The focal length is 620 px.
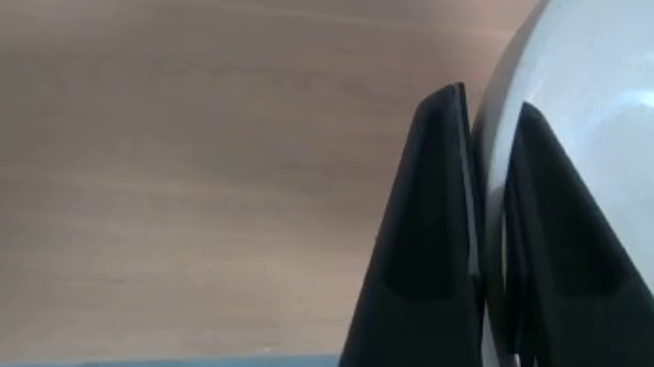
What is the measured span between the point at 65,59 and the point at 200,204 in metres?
0.075

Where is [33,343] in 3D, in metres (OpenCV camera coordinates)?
(-0.089, 0.049, 0.212)

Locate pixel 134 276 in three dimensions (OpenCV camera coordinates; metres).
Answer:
(-0.063, 0.030, 0.222)

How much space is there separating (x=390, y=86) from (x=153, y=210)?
0.335ft

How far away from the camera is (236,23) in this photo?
0.849 ft

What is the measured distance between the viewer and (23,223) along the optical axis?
22.4 centimetres

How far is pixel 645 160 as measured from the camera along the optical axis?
0.488 feet

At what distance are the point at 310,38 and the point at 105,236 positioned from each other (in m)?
0.108

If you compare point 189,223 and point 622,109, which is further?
point 189,223

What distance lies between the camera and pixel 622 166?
149 millimetres

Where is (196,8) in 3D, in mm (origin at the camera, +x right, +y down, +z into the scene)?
(-52, -71, 259)

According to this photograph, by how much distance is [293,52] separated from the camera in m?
0.257

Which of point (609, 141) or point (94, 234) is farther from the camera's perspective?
point (94, 234)

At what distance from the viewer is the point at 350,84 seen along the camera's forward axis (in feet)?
0.835

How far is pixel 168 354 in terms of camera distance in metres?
0.215

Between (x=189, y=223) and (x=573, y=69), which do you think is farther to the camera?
(x=189, y=223)

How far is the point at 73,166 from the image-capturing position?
0.233 metres

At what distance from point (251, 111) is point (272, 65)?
0.86 inches

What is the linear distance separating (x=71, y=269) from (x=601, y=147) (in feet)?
0.563

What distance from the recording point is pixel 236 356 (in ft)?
0.710

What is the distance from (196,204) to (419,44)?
0.371 feet
